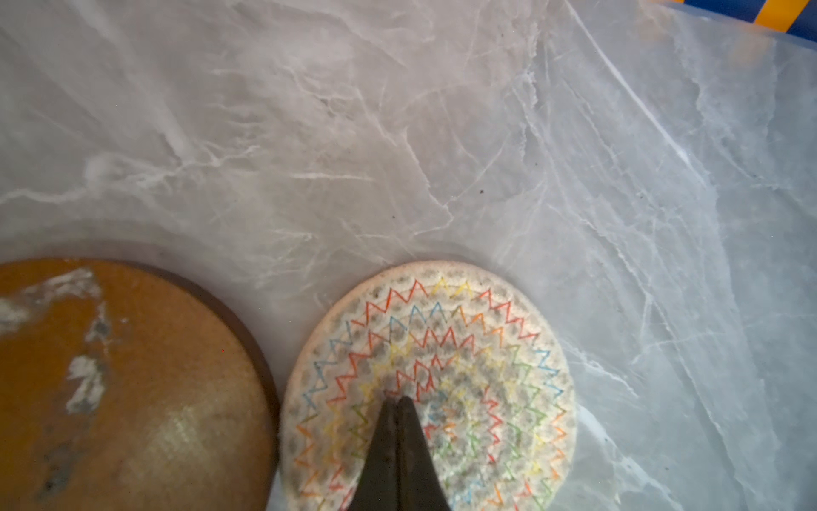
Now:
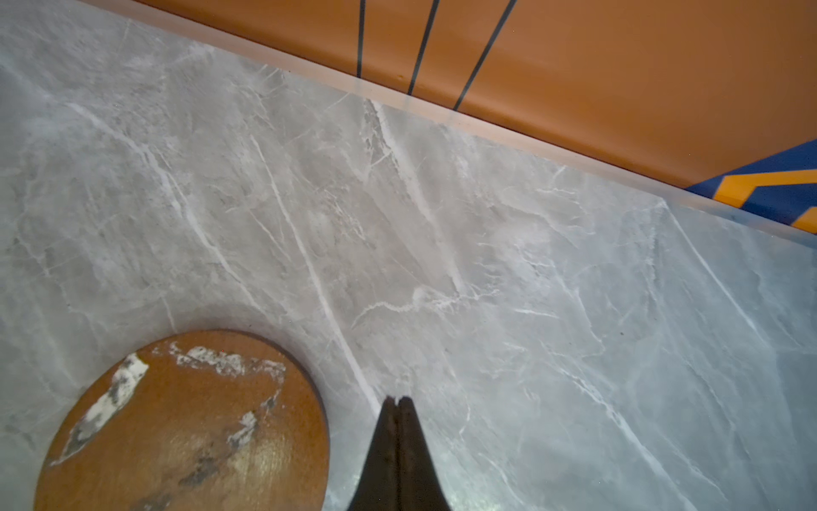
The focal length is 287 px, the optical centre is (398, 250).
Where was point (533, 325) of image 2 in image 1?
[326, 196]
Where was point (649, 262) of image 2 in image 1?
[527, 78]
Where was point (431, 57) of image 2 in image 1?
out of view
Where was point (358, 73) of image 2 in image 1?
out of view
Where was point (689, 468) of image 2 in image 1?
[583, 364]
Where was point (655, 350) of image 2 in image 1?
[536, 209]
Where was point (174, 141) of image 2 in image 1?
out of view
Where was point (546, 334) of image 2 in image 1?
[351, 207]
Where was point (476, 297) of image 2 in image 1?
[216, 162]
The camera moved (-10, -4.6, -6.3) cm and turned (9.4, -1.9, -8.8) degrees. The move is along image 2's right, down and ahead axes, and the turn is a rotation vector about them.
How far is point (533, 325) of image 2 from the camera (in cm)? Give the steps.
Match in image 1: (326, 196)
Lens distortion: small
Without the rotation = (326, 196) rotated by (-9.4, 1.9, 8.8) degrees = (343, 234)
Disparity in x = 343 − 533 = -190 px
Pixels from centre = 343 − 398 = -55 px
Depth = (focal length × move right − pixels from centre × move ahead) ÷ disparity = (287 × (-10) − (-55) × (-6.3)) ÷ (-190) = (-2870 − 346.5) ÷ (-190) = -3216.5 ÷ (-190) = 16.9 cm
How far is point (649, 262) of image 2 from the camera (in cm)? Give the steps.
Match in image 1: (527, 78)
Lens distortion: small, but non-square pixels can throw off triangulation
Estimated depth ≈ 19.2 cm
